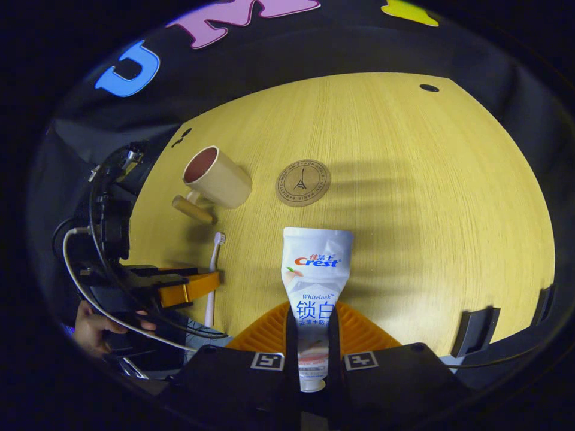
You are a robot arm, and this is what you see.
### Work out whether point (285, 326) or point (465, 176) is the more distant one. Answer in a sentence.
I'd go with point (465, 176).

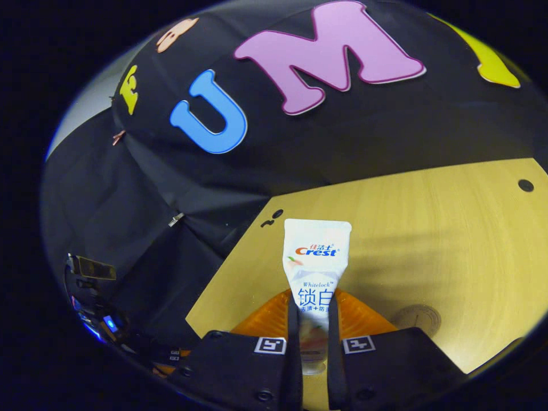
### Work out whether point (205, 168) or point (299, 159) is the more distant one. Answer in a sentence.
I'd go with point (205, 168).

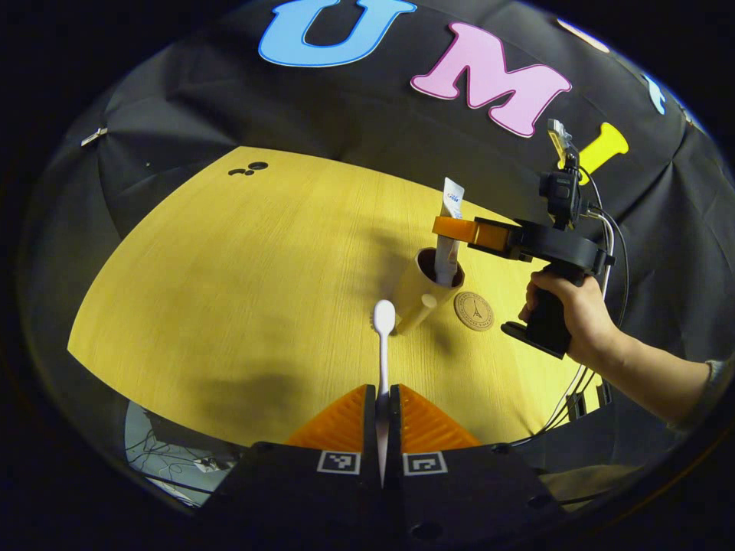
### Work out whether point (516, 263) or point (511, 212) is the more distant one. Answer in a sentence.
I'd go with point (511, 212).

